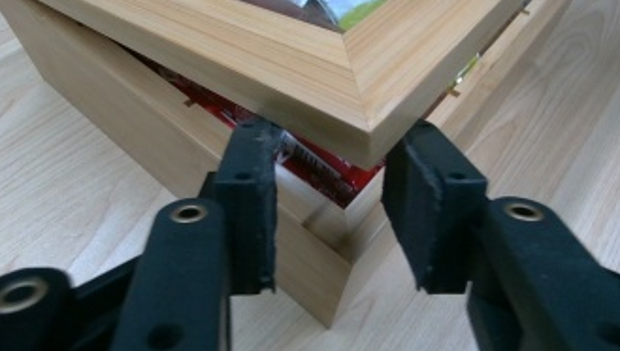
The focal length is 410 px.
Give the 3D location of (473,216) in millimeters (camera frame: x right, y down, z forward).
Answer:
(31, 8, 77)

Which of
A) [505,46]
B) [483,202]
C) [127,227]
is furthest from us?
[127,227]

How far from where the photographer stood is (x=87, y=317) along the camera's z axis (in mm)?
65

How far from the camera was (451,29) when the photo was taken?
0.098 m

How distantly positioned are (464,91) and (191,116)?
9.9 cm

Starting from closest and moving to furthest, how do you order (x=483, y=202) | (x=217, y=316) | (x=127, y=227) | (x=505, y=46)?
(x=217, y=316) → (x=483, y=202) → (x=505, y=46) → (x=127, y=227)

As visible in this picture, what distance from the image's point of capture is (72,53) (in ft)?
0.574

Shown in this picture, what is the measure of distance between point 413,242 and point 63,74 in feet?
0.661

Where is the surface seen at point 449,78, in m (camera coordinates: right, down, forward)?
(0.035, -0.024, 0.101)

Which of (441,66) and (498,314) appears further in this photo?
(441,66)

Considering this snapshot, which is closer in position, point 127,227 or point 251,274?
point 251,274

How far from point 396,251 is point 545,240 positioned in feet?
0.441

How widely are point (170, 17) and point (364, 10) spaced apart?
0.118 meters

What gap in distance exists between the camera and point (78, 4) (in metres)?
0.134

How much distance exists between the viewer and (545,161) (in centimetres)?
23.2

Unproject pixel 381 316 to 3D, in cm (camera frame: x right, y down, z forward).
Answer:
(3.1, 6.1, 18.1)

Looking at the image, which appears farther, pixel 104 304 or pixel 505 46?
pixel 505 46

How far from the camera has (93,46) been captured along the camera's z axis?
0.162 meters

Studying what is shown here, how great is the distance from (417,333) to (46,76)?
0.247 meters

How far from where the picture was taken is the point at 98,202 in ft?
0.668

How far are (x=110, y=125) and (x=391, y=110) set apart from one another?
170 millimetres

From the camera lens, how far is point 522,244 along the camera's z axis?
0.065 meters

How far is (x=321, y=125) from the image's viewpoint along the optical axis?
0.087 meters
